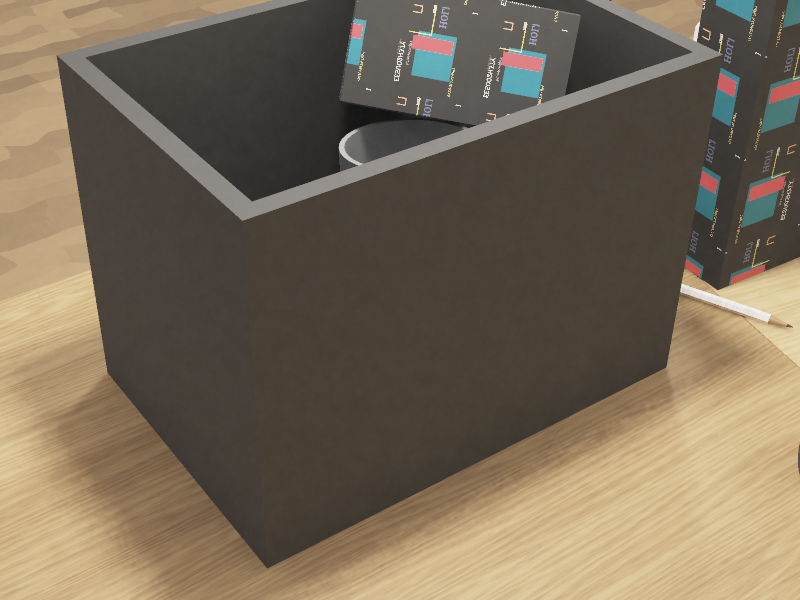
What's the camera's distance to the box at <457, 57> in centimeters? 69cm
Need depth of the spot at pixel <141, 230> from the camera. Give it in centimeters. 65cm
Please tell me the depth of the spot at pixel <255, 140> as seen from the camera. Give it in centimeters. 76cm
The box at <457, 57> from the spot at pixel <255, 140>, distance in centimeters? 14cm
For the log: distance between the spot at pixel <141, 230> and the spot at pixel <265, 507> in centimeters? 16cm
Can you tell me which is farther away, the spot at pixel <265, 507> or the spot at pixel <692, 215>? The spot at pixel <692, 215>
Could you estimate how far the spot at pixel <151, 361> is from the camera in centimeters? 71cm
